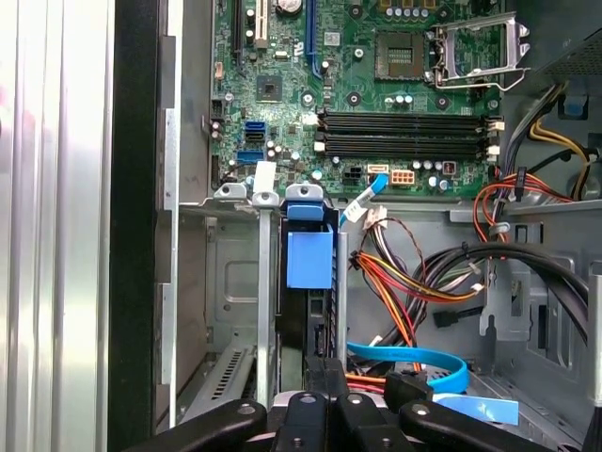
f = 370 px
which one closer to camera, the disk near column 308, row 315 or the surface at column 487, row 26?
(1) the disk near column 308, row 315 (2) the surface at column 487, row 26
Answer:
1
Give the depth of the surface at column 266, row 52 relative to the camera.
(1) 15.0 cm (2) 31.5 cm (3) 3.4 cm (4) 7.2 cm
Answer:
2
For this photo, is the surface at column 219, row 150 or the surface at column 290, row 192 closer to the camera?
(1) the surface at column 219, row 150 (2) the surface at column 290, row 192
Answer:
2
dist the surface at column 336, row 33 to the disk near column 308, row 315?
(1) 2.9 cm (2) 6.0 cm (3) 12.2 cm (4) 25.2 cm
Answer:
4
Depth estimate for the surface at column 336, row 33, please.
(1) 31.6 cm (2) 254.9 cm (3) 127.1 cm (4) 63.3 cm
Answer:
1
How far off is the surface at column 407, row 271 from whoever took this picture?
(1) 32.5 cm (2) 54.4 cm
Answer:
1
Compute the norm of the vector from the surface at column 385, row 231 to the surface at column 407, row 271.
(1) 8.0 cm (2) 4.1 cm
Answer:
2
